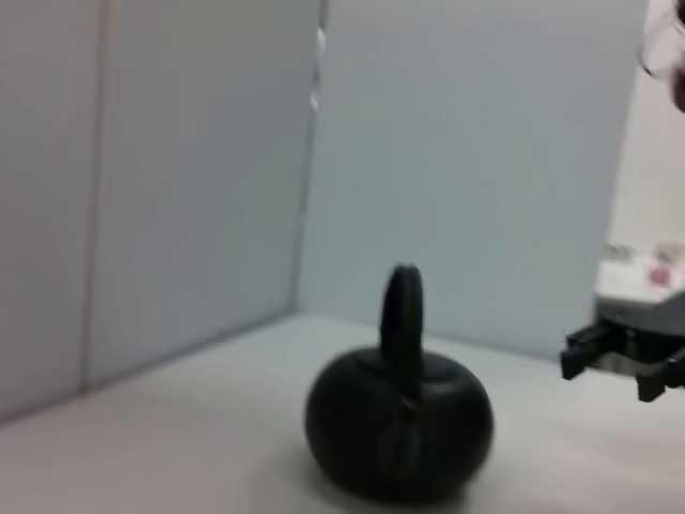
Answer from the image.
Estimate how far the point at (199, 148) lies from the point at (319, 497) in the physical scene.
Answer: That's roughly 0.381m.
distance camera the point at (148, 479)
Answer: 0.436m, roughly.
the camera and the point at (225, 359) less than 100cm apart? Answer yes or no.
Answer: yes
